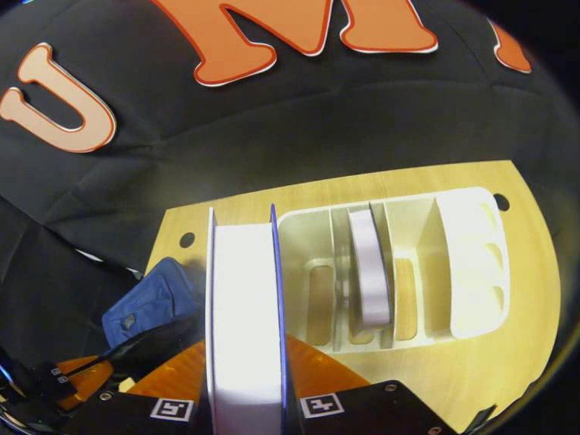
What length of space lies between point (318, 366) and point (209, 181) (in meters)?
0.564

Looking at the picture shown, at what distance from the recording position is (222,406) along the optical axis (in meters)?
0.075

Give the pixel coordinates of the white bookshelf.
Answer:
(464, 264)

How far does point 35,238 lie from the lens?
45.3cm

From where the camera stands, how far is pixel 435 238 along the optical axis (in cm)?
34.1

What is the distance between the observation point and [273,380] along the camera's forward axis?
8.9 cm

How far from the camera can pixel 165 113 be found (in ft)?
1.118

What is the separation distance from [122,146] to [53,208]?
0.379 meters

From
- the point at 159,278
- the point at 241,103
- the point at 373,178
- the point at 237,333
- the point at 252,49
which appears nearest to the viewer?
the point at 237,333

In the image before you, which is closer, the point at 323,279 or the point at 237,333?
the point at 237,333

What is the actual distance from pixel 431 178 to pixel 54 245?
1151mm

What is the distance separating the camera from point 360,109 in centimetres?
36.4

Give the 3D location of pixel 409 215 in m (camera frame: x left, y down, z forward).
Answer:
(-0.195, -0.007, 0.361)

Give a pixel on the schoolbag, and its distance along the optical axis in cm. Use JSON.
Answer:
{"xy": [149, 302], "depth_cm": 43.3}

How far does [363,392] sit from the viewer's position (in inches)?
2.55

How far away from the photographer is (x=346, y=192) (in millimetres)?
588

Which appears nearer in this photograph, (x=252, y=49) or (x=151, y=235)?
(x=252, y=49)

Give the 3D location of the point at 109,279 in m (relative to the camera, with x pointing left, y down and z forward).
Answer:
(0.673, 0.265, 0.710)

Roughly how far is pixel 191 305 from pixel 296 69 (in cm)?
48.4
